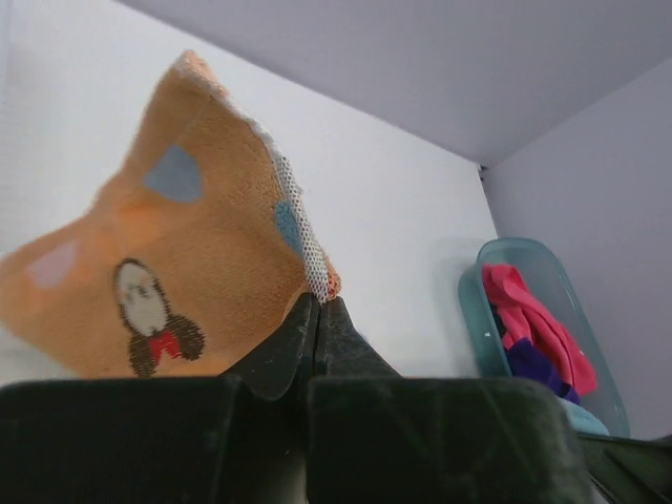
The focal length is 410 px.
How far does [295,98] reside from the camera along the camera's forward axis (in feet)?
2.019

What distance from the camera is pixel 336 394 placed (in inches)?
1.29

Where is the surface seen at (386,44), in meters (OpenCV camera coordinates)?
(0.070, -0.309, 0.592)

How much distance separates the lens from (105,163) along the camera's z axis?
400 mm

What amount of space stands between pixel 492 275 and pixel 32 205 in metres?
0.593

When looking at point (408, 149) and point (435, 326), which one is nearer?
point (435, 326)

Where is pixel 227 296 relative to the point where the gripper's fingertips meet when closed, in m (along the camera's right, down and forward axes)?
(-0.043, 0.001, 0.029)

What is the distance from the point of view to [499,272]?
0.649 m

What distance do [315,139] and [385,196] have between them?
14.2 centimetres

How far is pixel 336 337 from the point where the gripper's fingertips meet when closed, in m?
0.050

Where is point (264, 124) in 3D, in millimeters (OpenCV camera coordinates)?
(-101, -180, 553)

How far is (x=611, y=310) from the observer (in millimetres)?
701

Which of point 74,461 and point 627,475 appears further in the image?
point 627,475

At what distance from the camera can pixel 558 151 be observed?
81.1 cm

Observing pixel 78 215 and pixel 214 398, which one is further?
pixel 78 215

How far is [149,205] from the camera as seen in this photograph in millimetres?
195

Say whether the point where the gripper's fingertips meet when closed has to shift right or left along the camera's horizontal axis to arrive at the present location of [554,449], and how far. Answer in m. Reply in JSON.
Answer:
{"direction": "right", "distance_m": 0.022}

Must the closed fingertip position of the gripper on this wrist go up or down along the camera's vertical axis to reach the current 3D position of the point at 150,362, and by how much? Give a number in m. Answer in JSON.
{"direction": "down", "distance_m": 0.038}

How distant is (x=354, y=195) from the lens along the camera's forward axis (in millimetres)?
607

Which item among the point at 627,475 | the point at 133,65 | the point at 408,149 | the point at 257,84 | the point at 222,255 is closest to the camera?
the point at 222,255

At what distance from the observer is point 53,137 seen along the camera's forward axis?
380mm

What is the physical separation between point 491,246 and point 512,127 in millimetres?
300

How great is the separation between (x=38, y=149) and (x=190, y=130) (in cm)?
29.4

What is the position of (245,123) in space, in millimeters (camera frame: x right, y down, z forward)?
(-36, -52, 157)

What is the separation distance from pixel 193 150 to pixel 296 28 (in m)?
0.465

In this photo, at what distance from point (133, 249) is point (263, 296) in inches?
3.30

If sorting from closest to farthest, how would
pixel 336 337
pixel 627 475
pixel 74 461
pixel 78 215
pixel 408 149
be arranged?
pixel 74 461, pixel 336 337, pixel 627 475, pixel 78 215, pixel 408 149
